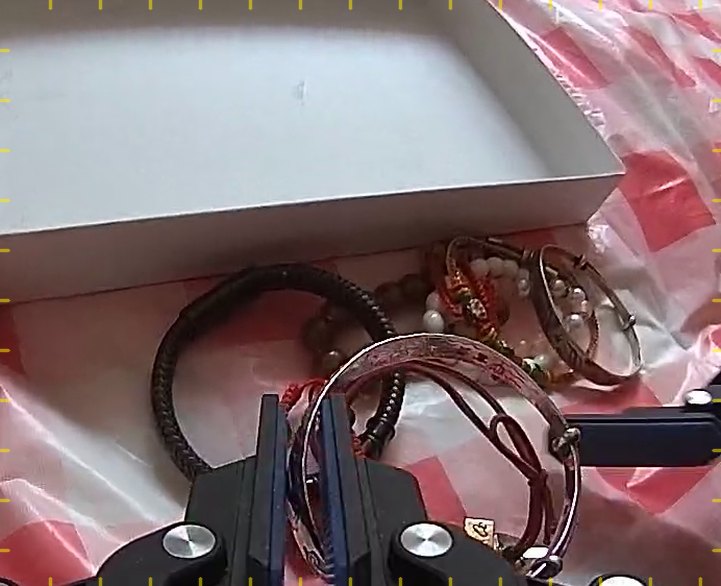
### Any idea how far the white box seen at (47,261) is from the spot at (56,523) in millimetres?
77 mm

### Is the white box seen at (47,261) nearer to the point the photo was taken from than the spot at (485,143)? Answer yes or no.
yes

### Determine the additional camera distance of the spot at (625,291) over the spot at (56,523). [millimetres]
151 mm

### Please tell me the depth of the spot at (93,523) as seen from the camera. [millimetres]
136 mm

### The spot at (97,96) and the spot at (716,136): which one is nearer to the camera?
the spot at (97,96)

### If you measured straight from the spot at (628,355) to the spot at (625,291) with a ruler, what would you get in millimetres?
36 mm

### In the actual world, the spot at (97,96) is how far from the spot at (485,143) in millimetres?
184 mm

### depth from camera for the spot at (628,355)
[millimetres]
260 mm

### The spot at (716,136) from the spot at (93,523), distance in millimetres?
411 mm

